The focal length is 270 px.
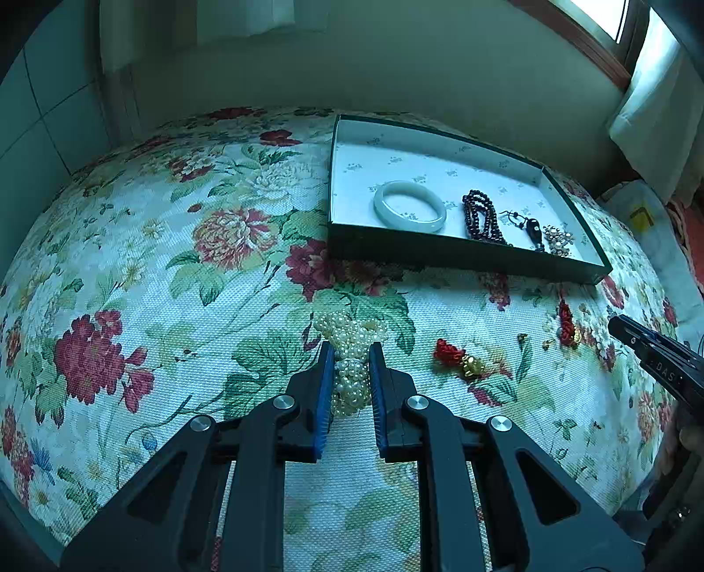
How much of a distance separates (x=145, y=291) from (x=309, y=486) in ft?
0.573

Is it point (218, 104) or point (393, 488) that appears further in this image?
point (218, 104)

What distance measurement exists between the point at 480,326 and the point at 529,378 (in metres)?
0.059

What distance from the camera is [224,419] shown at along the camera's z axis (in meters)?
0.127

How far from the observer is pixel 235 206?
0.224m

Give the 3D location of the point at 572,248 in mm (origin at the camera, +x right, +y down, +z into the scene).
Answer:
(293, -47, 269)

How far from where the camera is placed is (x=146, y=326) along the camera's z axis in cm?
14.7

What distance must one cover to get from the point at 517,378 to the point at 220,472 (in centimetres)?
19.2

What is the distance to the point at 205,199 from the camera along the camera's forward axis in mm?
225

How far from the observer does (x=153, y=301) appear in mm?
159

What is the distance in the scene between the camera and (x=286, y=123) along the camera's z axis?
0.379 meters

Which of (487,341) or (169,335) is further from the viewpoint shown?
(487,341)

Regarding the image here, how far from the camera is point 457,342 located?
0.574 ft

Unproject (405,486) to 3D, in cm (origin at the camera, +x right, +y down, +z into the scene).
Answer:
(3.0, 11.2, 11.8)

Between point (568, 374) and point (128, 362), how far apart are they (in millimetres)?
339

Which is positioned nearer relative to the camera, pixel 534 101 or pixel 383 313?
pixel 383 313

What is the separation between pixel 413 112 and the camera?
1.538ft
